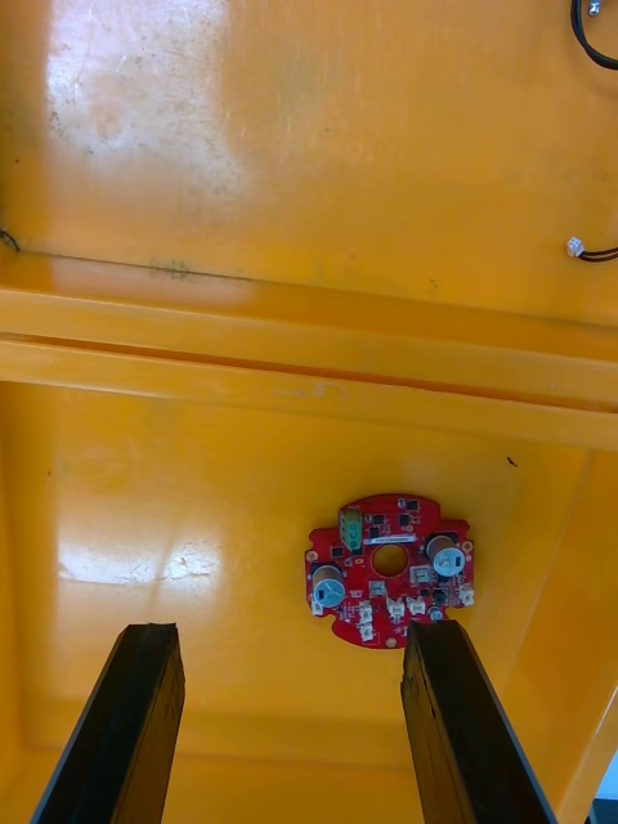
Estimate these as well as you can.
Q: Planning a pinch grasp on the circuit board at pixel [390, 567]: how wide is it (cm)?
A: Roughly 9.2cm
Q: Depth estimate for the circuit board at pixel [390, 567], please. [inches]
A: Roughly 11.0in
